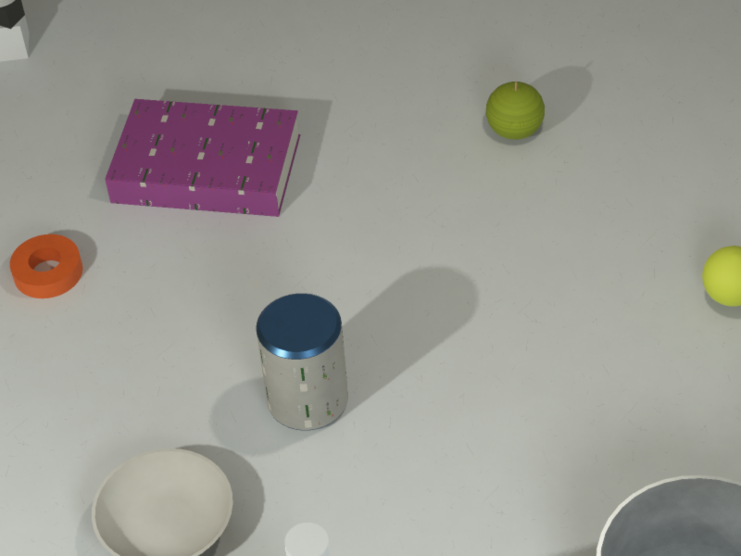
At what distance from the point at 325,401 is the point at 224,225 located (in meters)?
0.280

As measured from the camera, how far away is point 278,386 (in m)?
1.425

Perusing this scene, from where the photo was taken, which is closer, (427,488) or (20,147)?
(427,488)

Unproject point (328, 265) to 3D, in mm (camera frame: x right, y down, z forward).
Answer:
(-41, -12, 1599)

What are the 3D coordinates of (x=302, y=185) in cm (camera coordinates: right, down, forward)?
(-7.0, -9.4, 167.4)

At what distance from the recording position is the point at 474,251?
160.3cm

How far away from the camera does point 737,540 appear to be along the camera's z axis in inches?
52.89

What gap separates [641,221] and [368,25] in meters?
0.417

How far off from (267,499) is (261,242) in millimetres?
307

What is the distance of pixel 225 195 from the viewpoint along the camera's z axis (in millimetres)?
1636

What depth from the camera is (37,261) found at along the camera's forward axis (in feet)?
5.298

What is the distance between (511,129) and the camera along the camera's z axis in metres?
1.673

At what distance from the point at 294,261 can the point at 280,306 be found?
0.188 metres

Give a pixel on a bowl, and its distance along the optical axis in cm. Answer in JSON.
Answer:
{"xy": [162, 505], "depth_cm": 141.6}

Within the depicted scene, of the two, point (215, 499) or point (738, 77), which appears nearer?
point (215, 499)

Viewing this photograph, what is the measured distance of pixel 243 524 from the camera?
4.606ft

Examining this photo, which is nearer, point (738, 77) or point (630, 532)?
point (630, 532)

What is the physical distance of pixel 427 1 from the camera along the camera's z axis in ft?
6.112
